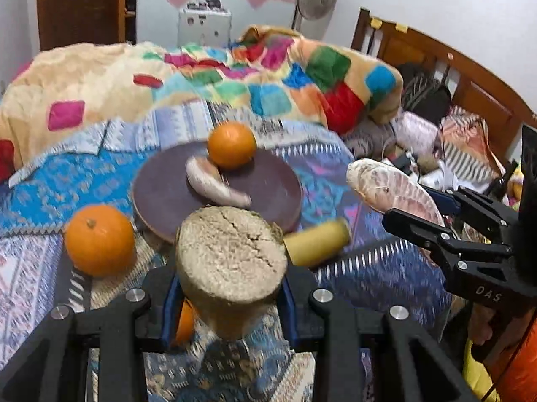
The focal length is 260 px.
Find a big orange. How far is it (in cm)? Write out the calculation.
Pixel: (233, 145)
Opposite edges: (208, 155), (252, 134)
Apparent size = √((252 − 208)² + (155 − 134)²) = 49 px
Real size ≈ 6.3 cm
Depth = focal length × real size / apparent size = 260 × 6.3 / 49 = 33.4 cm
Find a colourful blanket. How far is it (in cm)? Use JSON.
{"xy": [331, 94], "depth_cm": 70.6}
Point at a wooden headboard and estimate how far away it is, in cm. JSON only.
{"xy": [408, 43], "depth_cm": 107.1}
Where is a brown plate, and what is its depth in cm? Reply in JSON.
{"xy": [165, 199], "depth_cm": 28.8}
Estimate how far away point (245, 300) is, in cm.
7.3
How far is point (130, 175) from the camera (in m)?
0.319
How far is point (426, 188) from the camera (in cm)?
17.4
